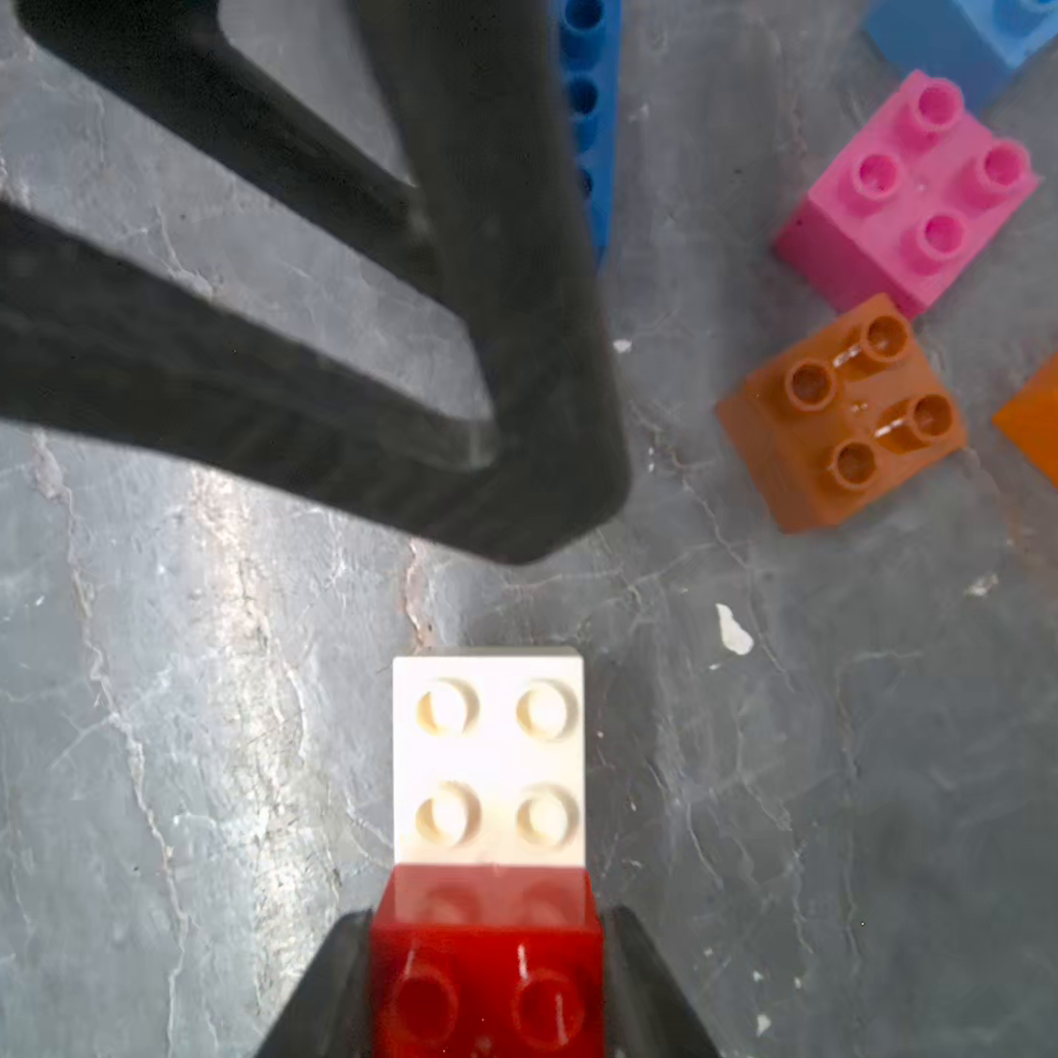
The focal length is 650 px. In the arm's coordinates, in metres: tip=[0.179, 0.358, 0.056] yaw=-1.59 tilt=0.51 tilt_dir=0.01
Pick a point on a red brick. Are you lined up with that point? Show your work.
Red brick: pixel (483, 1008)
Spot straight below the gripper: (486, 943)
Offset right in the picture ≈ 0.000 m
Offset up in the picture ≈ -0.004 m
Picture right, in the arm's axes = (cos(yaw), sin(yaw)) = (cos(-1.59), sin(-1.59)) = (-0.019, -1.000)
Picture up, in the arm's axes = (-sin(yaw), cos(yaw)) = (1.000, -0.019)
Move = offset right × picture right + offset up × picture up = 0.000 × (-0.019, -1.000) + (-0.004) × (1.000, -0.019) = (-0.004, 0.000) m
Goal = tip + move = (0.179, 0.358) + (-0.004, 0.000) = (0.175, 0.358) m
Length of the move = √((-0.004)² + 0.000²) = 0.004 m
Lined up (within 0.02 m)? 0.004 < 0.02, so yes
